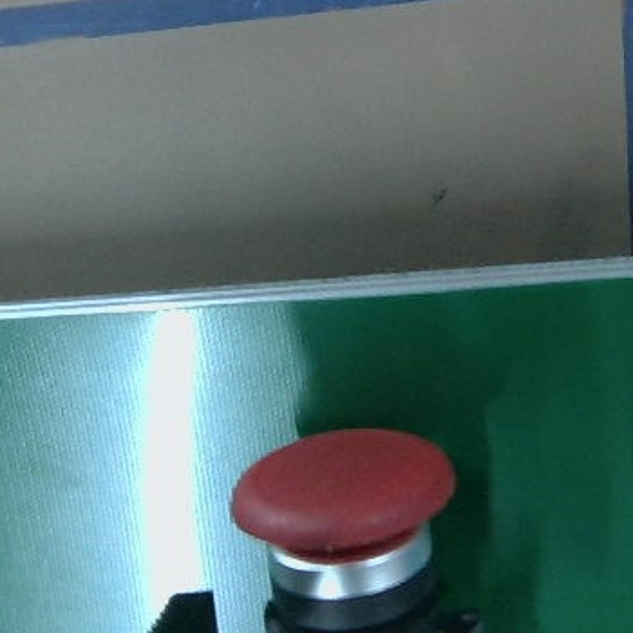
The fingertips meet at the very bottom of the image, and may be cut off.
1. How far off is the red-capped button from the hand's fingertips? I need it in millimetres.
40
